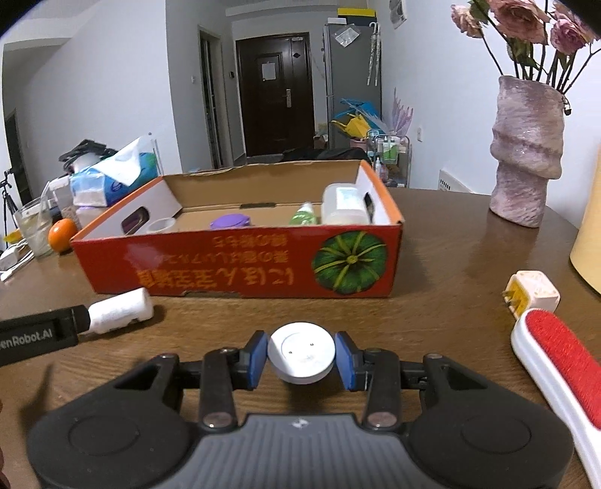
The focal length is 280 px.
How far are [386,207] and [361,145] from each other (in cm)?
235.3

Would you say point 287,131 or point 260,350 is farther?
point 287,131

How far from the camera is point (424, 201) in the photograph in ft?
1.440

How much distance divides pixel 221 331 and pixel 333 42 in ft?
9.791

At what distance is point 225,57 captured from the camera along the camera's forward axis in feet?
10.273

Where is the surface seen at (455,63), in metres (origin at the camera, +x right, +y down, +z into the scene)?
(0.700, -0.943, 0.859)

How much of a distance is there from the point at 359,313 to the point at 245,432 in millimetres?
185

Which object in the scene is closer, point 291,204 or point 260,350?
point 260,350

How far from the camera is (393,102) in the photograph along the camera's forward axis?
1.951 meters

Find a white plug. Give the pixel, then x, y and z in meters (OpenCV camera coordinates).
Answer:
(532, 293), at (0.197, 0.019, 0.178)

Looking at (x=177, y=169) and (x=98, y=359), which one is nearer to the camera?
(x=98, y=359)

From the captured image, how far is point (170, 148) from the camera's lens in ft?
7.643

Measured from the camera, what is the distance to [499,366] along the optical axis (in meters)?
0.163

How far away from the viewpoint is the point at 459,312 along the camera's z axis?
0.217m

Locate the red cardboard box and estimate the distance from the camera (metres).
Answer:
[240,263], 0.225 metres

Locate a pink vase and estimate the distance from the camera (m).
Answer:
[526, 151], 0.288 m

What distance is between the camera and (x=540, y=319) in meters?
0.158

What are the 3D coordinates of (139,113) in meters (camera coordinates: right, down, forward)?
(-1.591, -1.549, 2.086)

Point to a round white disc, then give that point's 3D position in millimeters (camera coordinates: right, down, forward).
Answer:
(302, 356), at (0, 41, 131)

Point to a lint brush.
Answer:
[556,361]

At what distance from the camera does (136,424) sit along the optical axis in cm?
4.8

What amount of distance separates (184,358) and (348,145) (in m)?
2.828
